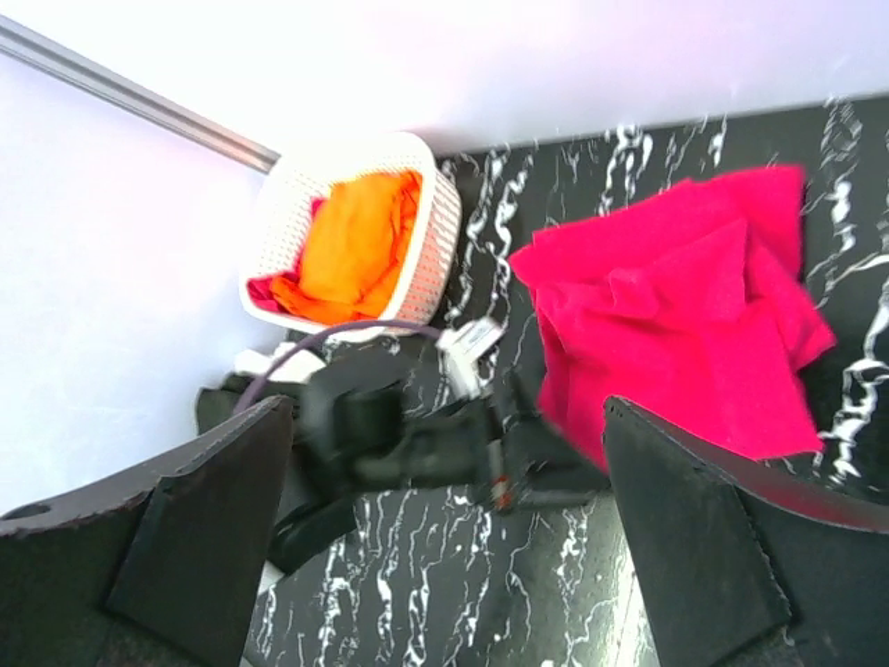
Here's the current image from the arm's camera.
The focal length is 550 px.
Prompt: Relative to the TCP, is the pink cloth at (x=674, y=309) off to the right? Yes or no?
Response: Yes

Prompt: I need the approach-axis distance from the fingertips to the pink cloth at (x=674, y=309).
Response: Roughly 7.5 inches

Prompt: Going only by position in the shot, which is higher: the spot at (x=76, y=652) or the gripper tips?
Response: The gripper tips

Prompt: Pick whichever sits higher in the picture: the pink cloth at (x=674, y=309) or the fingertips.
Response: The pink cloth at (x=674, y=309)

